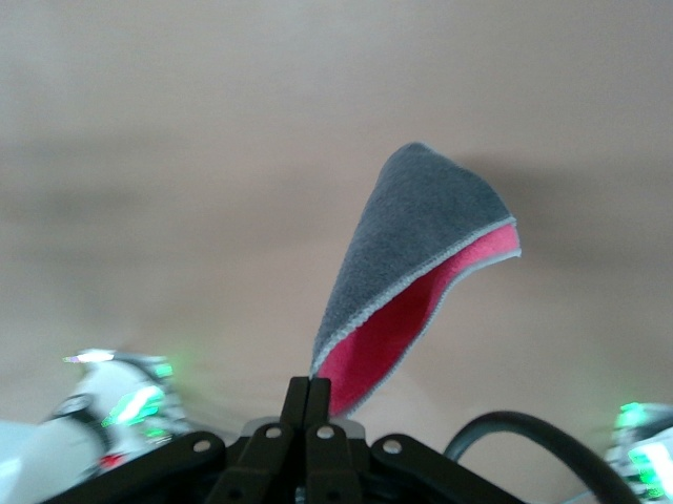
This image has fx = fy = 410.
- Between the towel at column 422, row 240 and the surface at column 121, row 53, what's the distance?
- About 59.9 cm.
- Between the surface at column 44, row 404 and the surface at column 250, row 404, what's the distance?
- About 57.9 cm.
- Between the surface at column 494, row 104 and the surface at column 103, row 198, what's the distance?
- About 62.7 cm.
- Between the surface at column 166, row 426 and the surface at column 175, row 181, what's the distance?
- About 56.7 cm.
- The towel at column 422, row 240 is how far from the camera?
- About 16.9 cm.
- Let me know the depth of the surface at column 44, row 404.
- About 99.7 cm.
